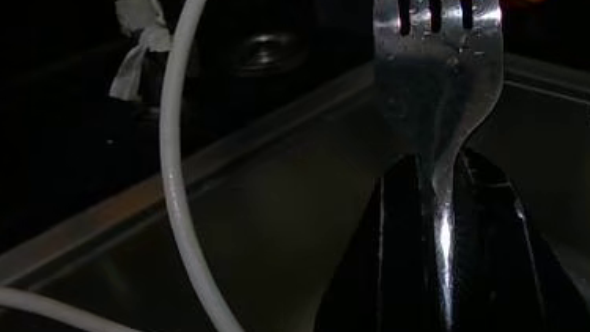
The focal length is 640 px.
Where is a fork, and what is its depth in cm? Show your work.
Location: (438, 79)
Opposite edges: (375, 81), (502, 81)
Size in the image = 502 - 375 = 127 px
Physical size ≈ 2.1 cm
Distance = focal length * physical size / size in the image = 640 * 2.1 / 127 = 10.6 cm
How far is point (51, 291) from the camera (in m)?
0.384
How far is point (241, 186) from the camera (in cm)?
47.4
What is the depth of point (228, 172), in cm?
46.7
